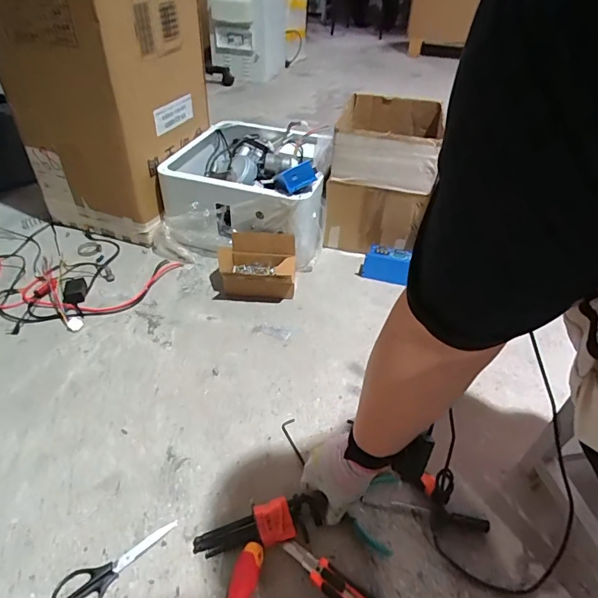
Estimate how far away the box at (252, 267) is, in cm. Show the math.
Edge pixels: (218, 266), (296, 266)
Real size ≈ 18.3 cm
Apparent size = 296 − 218 = 78 px
Focal length ≈ 430 px
Depth = focal length × real size ÷ apparent size = 430 × 18.3 ÷ 78 = 100.9 cm
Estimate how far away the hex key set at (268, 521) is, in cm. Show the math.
Edge pixels: (194, 538), (325, 517)
Real size ≈ 18.9 cm
Apparent size = √((325 − 194)² + (538 − 517)²) = 133 px
Depth = focal length × real size ÷ apparent size = 430 × 18.9 ÷ 133 = 61.1 cm
